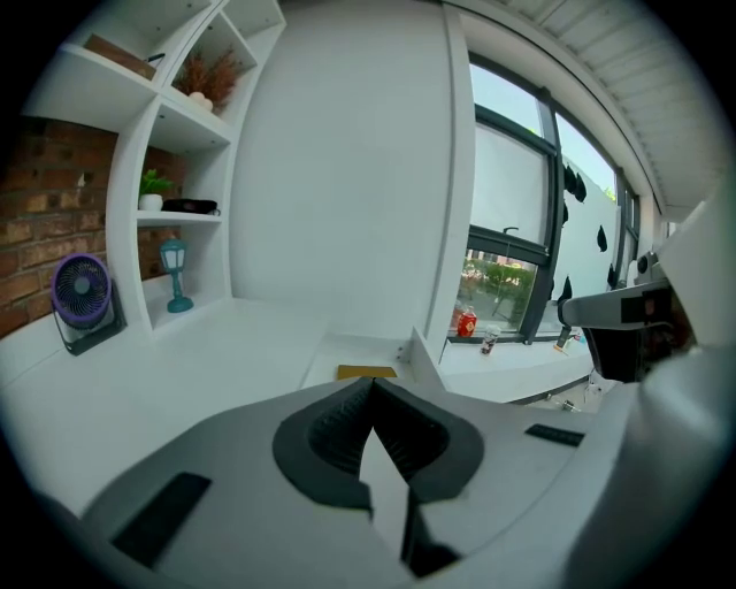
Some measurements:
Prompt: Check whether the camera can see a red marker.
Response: no

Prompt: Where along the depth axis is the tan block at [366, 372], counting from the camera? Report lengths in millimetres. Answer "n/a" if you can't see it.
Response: 420 mm

